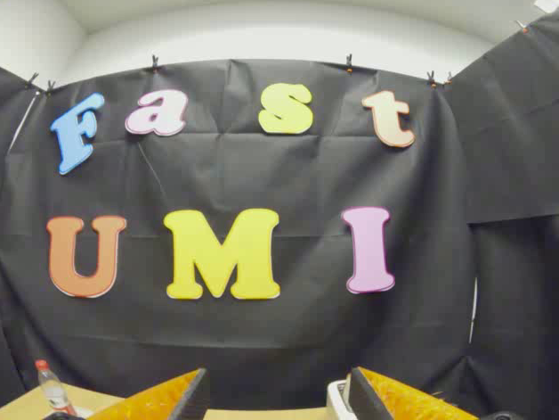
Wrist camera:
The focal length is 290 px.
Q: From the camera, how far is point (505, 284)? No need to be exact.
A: 69 centimeters
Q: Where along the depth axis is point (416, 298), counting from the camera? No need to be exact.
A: 84 centimeters
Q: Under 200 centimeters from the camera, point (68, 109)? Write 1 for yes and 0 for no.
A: 1
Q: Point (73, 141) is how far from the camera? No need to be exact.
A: 86 centimeters
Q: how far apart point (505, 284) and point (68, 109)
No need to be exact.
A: 181 centimeters
